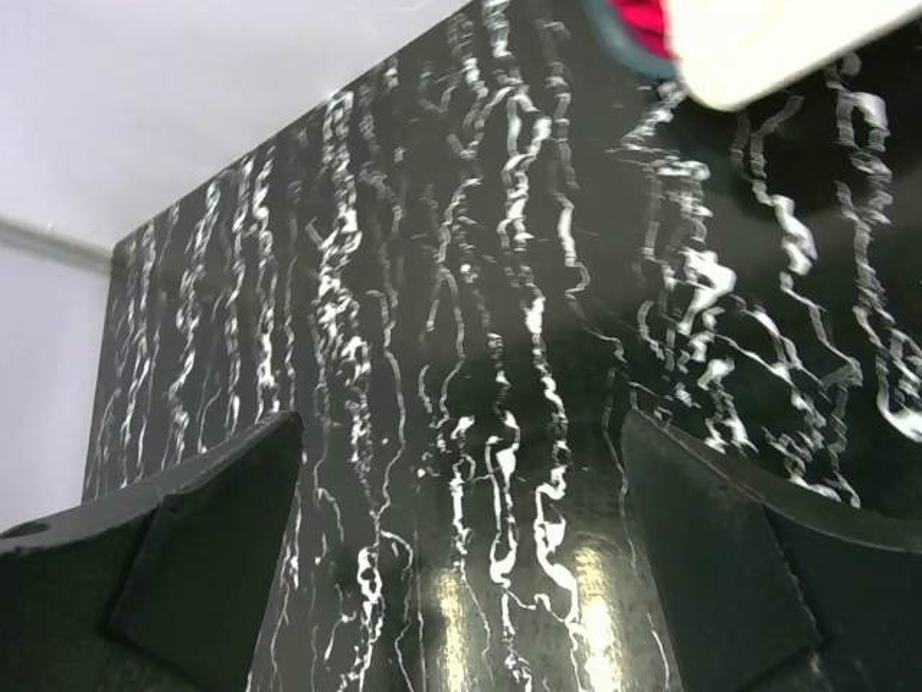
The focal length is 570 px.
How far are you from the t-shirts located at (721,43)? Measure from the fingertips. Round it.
Close to 10 in.
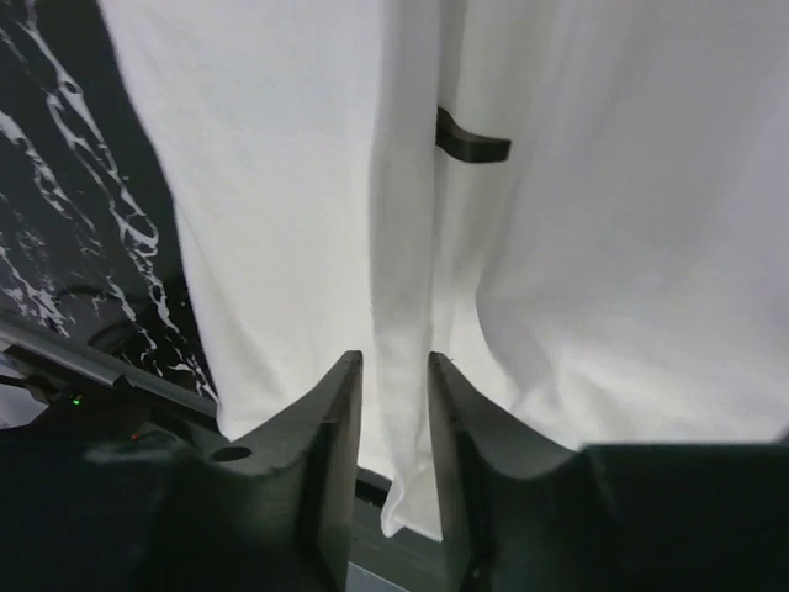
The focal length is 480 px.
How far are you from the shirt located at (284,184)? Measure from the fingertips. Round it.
Close to 3 in.
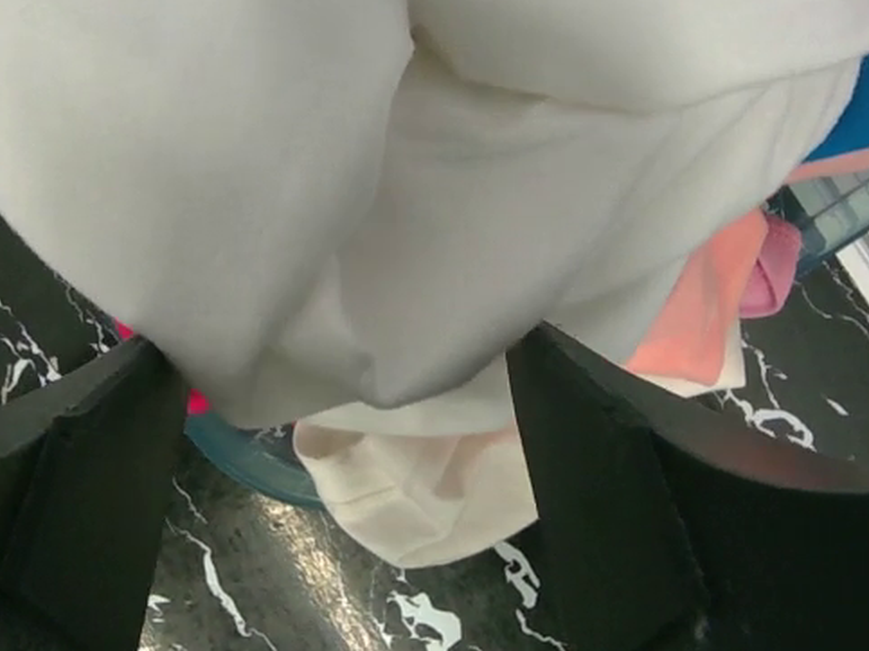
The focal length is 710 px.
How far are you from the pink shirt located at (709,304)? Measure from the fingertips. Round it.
Close to 4 in.
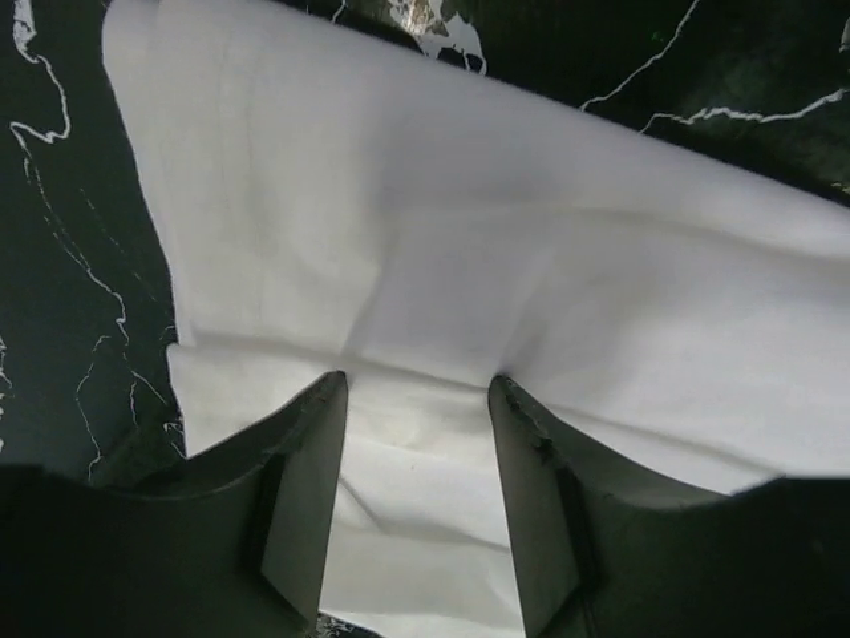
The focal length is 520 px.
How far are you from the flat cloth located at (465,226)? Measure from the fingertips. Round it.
Close to 2 in.
